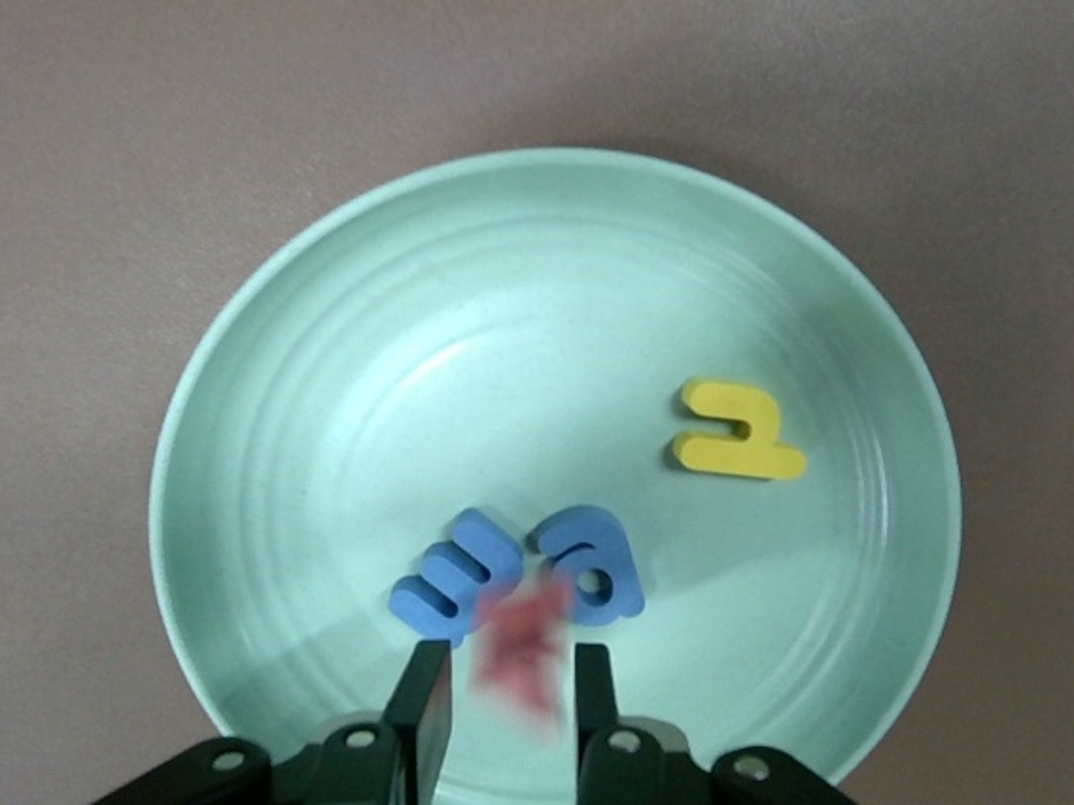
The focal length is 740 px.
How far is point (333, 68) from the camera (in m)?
0.174
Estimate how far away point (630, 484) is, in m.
0.199
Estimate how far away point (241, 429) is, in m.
0.184
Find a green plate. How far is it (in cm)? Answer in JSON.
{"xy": [485, 331], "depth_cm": 18.7}
